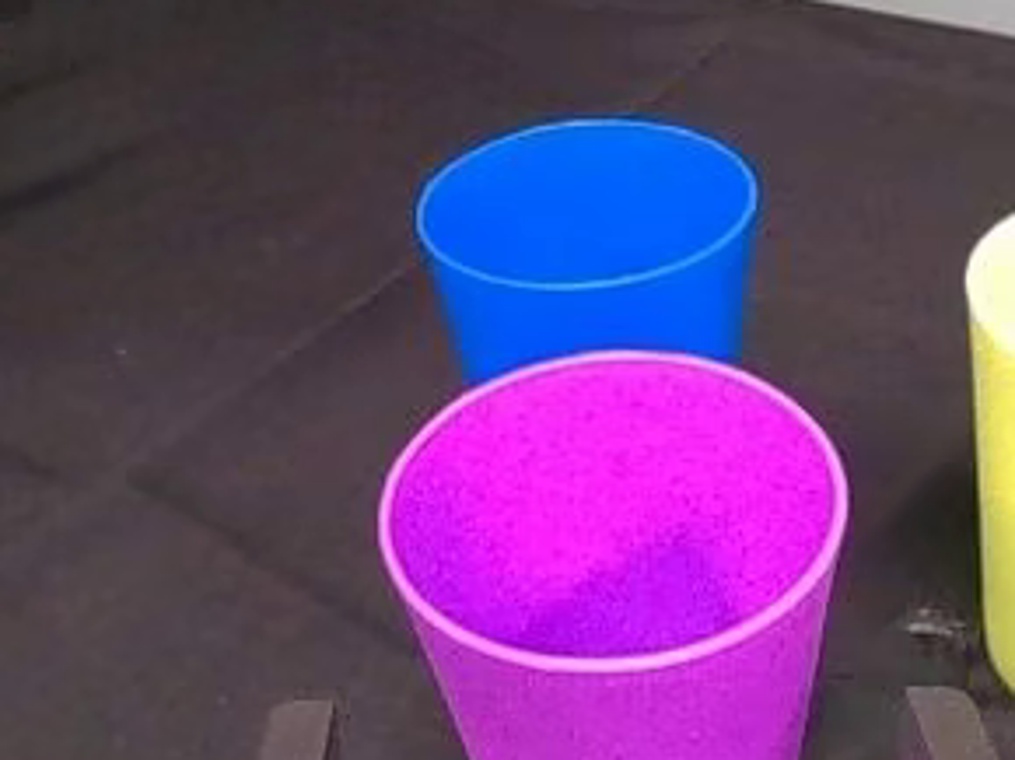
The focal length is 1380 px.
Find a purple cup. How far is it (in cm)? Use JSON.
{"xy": [614, 523], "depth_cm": 22.7}
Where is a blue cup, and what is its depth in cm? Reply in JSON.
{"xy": [575, 232], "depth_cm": 29.5}
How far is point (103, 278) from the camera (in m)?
0.413
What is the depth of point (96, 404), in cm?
35.9
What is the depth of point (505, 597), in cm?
22.3
